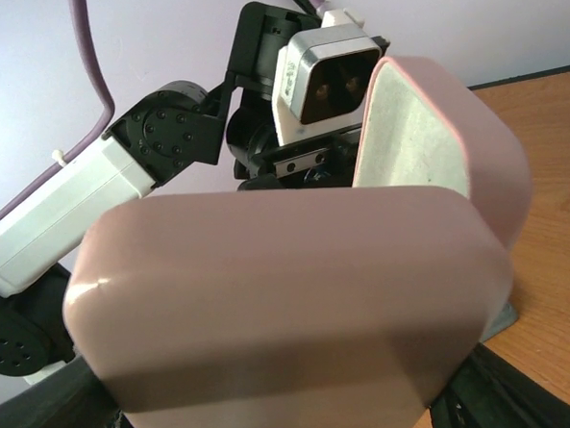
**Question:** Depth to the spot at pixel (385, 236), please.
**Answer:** 5.3 cm

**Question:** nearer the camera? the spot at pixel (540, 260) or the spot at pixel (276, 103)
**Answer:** The spot at pixel (276, 103)

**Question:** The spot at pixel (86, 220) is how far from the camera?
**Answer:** 30.5 cm

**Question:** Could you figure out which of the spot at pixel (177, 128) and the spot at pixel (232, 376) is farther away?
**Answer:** The spot at pixel (177, 128)

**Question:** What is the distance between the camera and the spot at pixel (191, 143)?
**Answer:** 27.5 cm

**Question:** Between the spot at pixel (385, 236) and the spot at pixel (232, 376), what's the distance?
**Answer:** 3.3 cm

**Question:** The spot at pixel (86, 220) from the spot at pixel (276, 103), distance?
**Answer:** 19.5 cm

